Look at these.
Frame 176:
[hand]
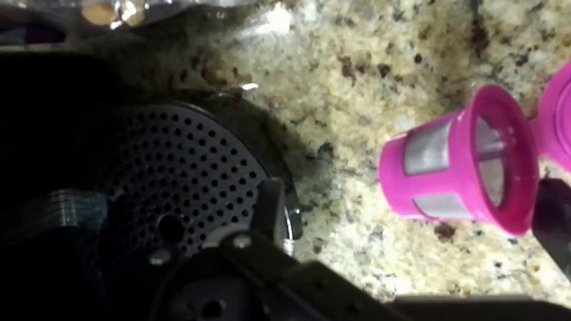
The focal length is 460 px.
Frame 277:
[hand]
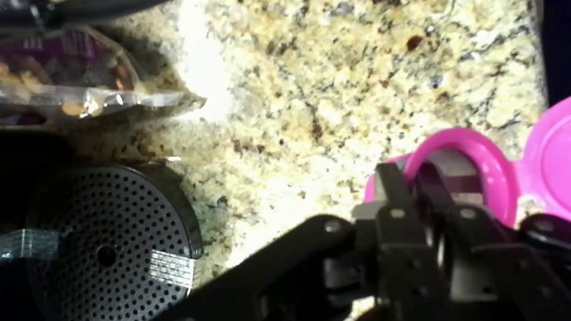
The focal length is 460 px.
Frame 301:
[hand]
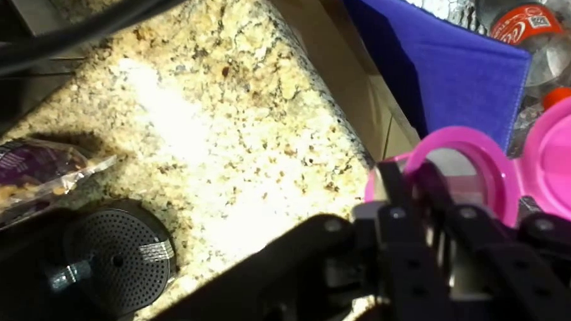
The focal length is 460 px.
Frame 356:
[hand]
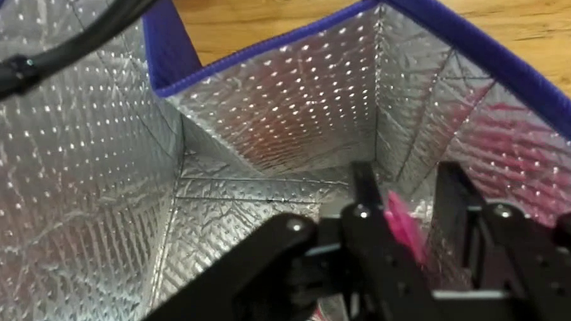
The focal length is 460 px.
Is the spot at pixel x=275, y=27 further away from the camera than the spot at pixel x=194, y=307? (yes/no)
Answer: yes
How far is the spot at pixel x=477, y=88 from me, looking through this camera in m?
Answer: 0.218
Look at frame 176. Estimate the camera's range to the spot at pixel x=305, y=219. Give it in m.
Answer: 0.231
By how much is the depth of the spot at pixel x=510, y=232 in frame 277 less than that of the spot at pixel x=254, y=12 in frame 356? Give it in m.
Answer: 1.130
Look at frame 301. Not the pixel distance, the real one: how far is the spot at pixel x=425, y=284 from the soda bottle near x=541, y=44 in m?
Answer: 0.446
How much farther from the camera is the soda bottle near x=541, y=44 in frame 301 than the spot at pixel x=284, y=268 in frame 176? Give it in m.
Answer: 0.345
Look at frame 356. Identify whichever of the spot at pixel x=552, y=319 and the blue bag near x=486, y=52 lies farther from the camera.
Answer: blue bag near x=486, y=52
